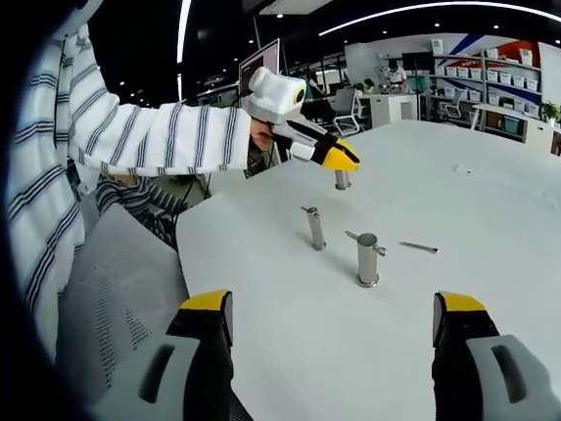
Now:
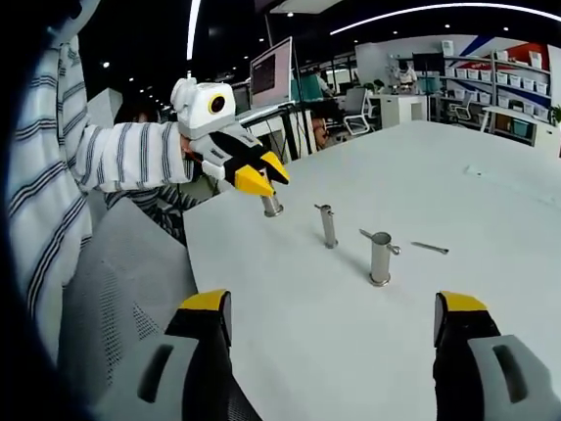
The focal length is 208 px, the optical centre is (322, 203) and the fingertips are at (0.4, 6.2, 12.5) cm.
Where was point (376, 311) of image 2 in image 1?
[365, 313]
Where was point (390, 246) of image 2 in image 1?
[376, 247]
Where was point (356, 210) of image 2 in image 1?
[345, 211]
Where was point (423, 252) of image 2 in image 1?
[412, 252]
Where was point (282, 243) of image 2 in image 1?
[271, 245]
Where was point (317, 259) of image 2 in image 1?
[306, 261]
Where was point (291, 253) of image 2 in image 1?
[280, 255]
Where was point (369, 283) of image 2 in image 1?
[357, 284]
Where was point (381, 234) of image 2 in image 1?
[367, 235]
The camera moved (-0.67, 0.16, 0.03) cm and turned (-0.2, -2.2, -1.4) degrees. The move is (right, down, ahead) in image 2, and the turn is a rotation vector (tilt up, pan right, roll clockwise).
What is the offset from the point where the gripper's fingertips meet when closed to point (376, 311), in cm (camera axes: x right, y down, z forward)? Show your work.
In image 1: (365, 313)
Lens distortion: too large to triangulate
Estimated depth: about 18.8 cm
Right of the camera: about 5.6 cm
Down from the camera: about 11.1 cm
Offset = (right, down, depth) - fingertips = (5.6, 11.1, 18.8) - (0.4, 6.2, 12.5) = (5.2, 4.9, 6.3) cm
Would the fingertips close on that exact spot? no
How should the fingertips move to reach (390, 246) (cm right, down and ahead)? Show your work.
In image 1: (376, 247)
Lens distortion: small
Without the rotation = (376, 247) rotated by (0.2, 2.2, 1.4) degrees = (383, 248)
Parallax in x = 383 - 390 = -7 px, too small to triangulate
Estimated depth: about 18.5 cm
Right of the camera: about 6.4 cm
Down from the camera: about 4.0 cm
Offset = (right, down, depth) - fingertips = (6.4, 4.0, 18.5) - (0.4, 6.2, 12.5) = (6.0, -2.2, 6.0) cm
Would the fingertips close on that exact spot? no
